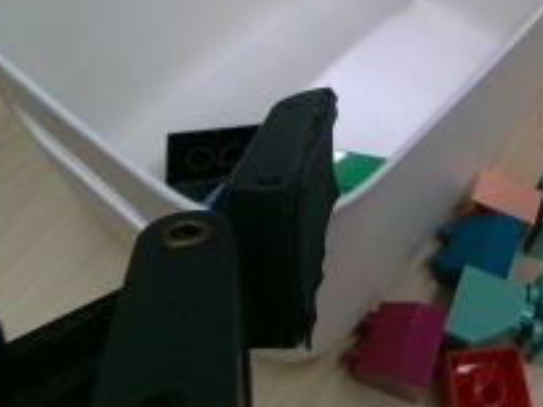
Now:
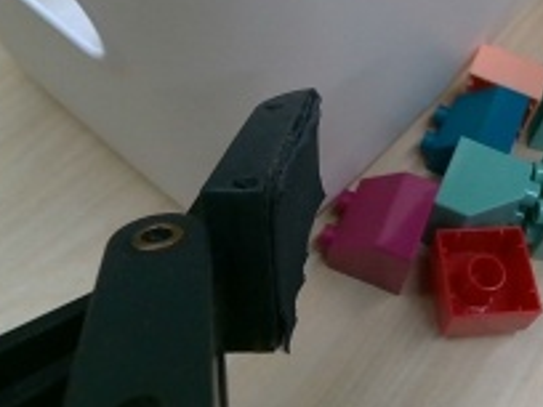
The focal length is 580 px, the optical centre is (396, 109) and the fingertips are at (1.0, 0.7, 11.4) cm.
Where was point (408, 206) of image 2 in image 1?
[423, 327]
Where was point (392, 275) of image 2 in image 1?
[410, 387]
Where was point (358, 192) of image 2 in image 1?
[379, 313]
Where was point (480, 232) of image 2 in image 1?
[483, 353]
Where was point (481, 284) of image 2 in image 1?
[485, 400]
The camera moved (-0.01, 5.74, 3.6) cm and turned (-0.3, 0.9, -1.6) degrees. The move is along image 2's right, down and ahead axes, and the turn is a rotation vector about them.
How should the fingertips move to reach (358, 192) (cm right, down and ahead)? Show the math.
Same point in image 1: (379, 313)
Lens distortion: small
With the camera's turn undone = (379, 313) rotated by (0.3, -0.9, 1.6) degrees = (364, 309)
Shift in y = 309 - 192 = 117 px
Pixels from centre = 309 - 109 = 200 px
Depth = (focal length * move down - pixels from centre * move ahead) / shift = (580 * 5.74 - 200 * 3.6) / 117 = (3329.2 - 720) / 117 = 2609.2 / 117 = 22.3 cm
Right of the camera = (x - centre x) * depth / focal length = (358 - 396) * 22.3 / 580 = -1.5 cm
Down from the camera = (y - centre y) * depth / focal length = (192 - 109) * 22.3 / 580 = 3.2 cm
Offset = (right, down, depth) - fingertips = (-1.5, 3.2, 22.3) - (1.0, 0.7, 11.4) = (-2.5, 2.5, 10.9) cm
Between the fingers? no
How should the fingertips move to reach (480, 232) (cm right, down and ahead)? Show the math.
Same point in image 1: (483, 353)
Lens distortion: small
With the camera's turn undone = (483, 353) rotated by (0.3, -0.9, 1.6) degrees = (467, 351)
Shift in y = 351 - 232 = 119 px
Pixels from centre = 351 - 109 = 242 px
Depth = (focal length * move down - pixels from centre * move ahead) / shift = (580 * 5.74 - 242 * 3.6) / 119 = (3329.2 - 871.2) / 119 = 2458 / 119 = 20.7 cm
Right of the camera = (x - centre x) * depth / focal length = (480 - 396) * 20.7 / 580 = 3.0 cm
Down from the camera = (y - centre y) * depth / focal length = (232 - 109) * 20.7 / 580 = 4.4 cm
Offset = (right, down, depth) - fingertips = (3.0, 4.4, 20.7) - (1.0, 0.7, 11.4) = (2.0, 3.7, 9.3) cm
Between the fingers? no
